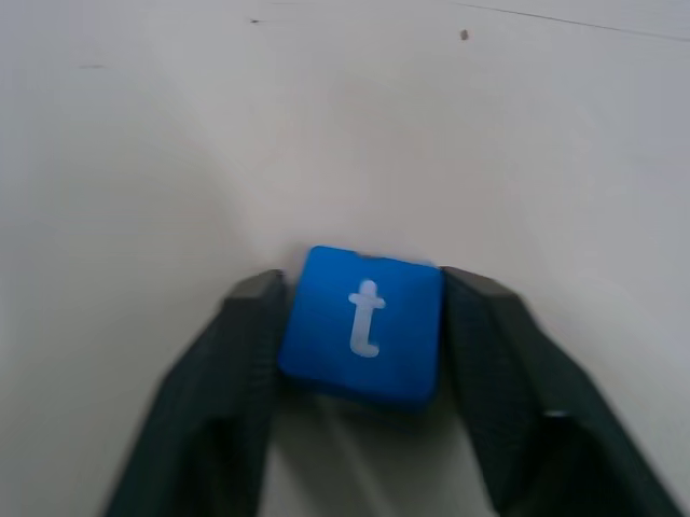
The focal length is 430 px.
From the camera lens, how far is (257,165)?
0.119m

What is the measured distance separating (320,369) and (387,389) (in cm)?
1.4

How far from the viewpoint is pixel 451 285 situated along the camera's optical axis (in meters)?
0.096

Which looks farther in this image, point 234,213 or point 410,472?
point 234,213

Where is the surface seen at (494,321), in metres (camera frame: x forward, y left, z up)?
(0.075, -0.027, -0.011)

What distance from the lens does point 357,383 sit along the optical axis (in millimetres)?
82

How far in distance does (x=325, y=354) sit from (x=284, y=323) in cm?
1.5

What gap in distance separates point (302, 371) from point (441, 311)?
3.3cm

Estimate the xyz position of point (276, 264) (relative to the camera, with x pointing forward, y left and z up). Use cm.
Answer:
(10.4, 1.5, -0.2)

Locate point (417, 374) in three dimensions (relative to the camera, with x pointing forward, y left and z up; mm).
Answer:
(82, -15, -23)

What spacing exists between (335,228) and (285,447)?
2.08 inches

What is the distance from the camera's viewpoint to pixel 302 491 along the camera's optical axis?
81 millimetres

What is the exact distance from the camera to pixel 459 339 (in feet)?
0.295

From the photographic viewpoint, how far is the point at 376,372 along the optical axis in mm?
82

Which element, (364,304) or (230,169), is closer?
(364,304)

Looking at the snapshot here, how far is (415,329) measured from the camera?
3.47 inches

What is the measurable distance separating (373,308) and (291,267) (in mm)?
26

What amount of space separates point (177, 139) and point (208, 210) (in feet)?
0.095

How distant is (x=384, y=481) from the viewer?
8.2 centimetres

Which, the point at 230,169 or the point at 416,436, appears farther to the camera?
the point at 230,169

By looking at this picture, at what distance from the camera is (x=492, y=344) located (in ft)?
0.245
